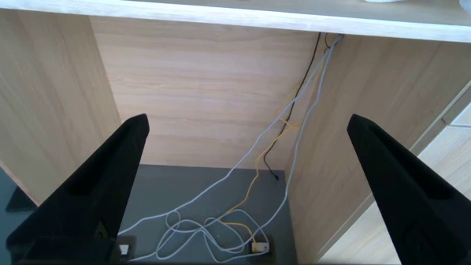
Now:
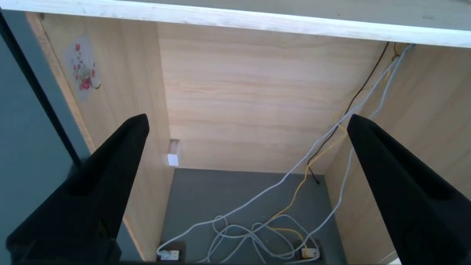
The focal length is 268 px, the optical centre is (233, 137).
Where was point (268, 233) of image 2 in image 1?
[220, 227]
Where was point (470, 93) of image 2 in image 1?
[375, 83]
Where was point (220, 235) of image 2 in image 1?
[171, 229]
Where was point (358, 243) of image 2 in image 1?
[304, 237]
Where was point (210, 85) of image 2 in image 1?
[153, 79]
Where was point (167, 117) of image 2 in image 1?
[115, 112]
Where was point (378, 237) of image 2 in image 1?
[317, 231]
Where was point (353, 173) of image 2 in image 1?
[302, 168]
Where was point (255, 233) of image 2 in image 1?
[207, 227]
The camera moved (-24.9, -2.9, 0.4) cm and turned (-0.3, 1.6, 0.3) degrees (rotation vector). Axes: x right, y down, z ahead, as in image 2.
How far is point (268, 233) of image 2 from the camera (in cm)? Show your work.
Same point in image 1: (220, 227)
Lens distortion: small
With the camera's turn undone = (220, 227) rotated by (0.3, -1.6, -0.3) degrees = (213, 226)
Shift in x = 213 - 268 = -55 px
Pixels from centre = 213 - 233 = -20 px
Depth = (focal length * move right - pixels from centre * move ahead) / shift = (268 * (-24.9) - (-20) * 0.4) / (-55) = (-6673.2 - (-8)) / (-55) = -6665.2 / (-55) = 121.2 cm
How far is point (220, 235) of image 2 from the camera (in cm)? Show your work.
Same point in image 1: (171, 229)
Lens distortion: small
With the camera's turn undone = (171, 229) rotated by (0.3, -1.6, -0.3) degrees = (164, 228)
Shift in x = 164 - 220 = -56 px
Pixels from centre = 164 - 233 = -69 px
Depth = (focal length * move right - pixels from centre * move ahead) / shift = (268 * (-24.9) - (-69) * 0.4) / (-56) = (-6673.2 - (-27.6)) / (-56) = -6645.6 / (-56) = 118.7 cm
